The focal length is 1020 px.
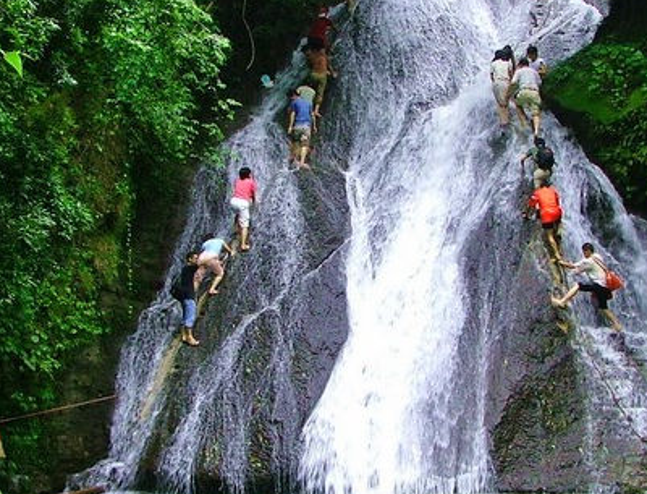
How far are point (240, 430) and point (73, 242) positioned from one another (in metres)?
3.37

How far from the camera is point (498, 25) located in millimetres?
21938

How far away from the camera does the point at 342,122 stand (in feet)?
60.2

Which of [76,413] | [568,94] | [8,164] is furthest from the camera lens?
[568,94]

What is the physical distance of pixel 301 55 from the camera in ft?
67.2

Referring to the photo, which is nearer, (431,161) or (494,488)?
(494,488)

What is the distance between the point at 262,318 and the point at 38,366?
3167 mm

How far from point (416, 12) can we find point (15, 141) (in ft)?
38.0

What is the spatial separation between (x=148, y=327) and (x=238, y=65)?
7.16 meters

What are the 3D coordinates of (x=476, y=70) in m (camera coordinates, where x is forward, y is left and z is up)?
(19.74, -2.97, 3.43)

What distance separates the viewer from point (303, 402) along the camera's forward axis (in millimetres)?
13017

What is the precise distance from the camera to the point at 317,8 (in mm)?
20915

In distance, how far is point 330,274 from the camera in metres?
14.7

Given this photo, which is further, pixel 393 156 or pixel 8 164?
pixel 393 156

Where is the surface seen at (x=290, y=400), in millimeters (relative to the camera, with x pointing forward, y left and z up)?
(13026, 410, -1944)

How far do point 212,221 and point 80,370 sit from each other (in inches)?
136

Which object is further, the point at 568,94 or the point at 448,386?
the point at 568,94

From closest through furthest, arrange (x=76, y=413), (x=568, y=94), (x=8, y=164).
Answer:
1. (x=8, y=164)
2. (x=76, y=413)
3. (x=568, y=94)

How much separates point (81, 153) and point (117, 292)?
6.68 ft

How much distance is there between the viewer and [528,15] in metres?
22.6

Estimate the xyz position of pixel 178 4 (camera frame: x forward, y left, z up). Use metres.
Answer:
(13.00, 1.78, 3.01)

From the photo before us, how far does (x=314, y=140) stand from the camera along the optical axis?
17927 mm

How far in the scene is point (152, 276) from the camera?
15.6m
